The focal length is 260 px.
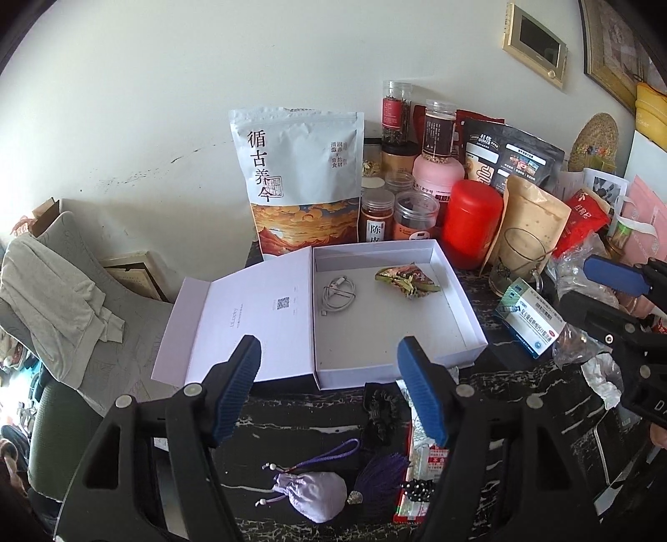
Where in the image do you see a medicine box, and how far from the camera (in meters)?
[531, 323], 0.302 meters

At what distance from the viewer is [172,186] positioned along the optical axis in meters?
0.575

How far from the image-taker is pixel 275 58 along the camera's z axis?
391 millimetres

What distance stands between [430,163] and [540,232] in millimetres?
250

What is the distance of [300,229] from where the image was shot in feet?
1.392

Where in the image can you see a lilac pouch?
[311,498]

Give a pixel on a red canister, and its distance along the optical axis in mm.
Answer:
(470,220), 389 mm

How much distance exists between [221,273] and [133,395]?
0.498m

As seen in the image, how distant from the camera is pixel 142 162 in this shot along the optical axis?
515mm

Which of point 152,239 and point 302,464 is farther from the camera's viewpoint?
point 152,239

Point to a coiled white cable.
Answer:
[339, 294]

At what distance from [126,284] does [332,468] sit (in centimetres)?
96.2

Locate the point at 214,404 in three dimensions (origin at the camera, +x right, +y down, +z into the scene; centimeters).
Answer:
(-3.6, 4.3, 6.7)

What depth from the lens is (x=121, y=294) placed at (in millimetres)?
662

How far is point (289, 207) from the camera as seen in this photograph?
39.9cm

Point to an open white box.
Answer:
(458, 304)

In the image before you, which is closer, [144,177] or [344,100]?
[344,100]

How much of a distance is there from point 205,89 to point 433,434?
65.6 cm

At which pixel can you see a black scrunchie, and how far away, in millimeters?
(382, 410), 279 millimeters

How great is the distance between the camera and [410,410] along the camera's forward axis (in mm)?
284

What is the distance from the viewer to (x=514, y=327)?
33.9cm

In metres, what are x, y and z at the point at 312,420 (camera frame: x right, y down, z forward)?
(-0.022, 0.193, 0.284)

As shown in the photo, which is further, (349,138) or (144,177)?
(144,177)
